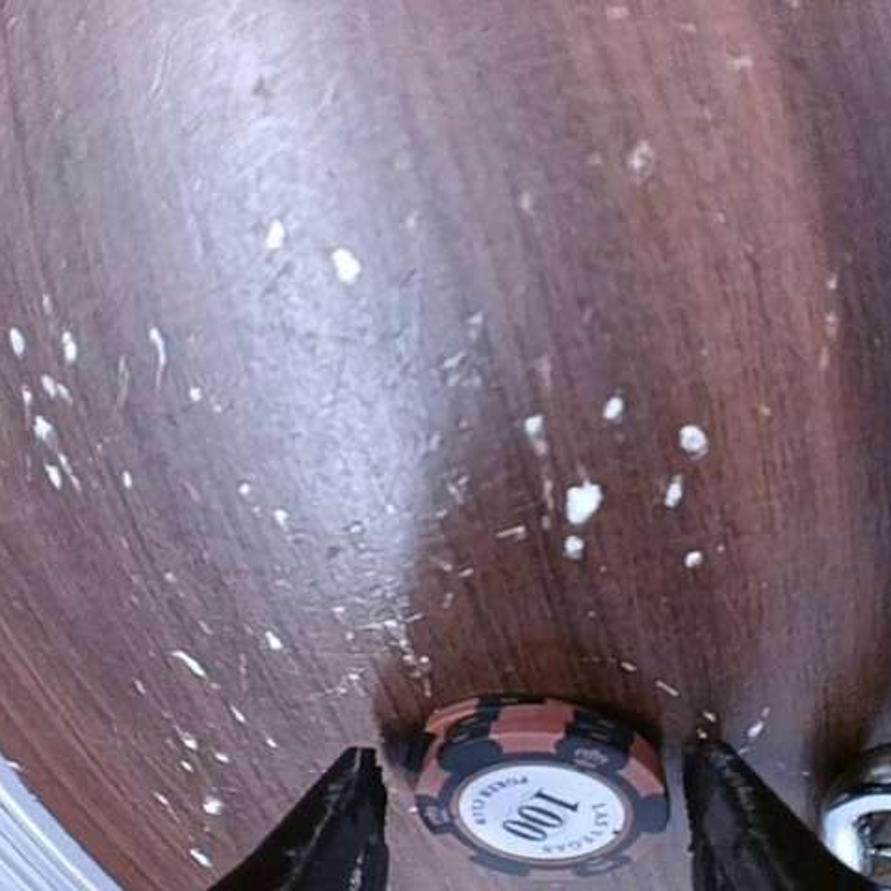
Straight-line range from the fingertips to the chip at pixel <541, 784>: 1 centimeter.
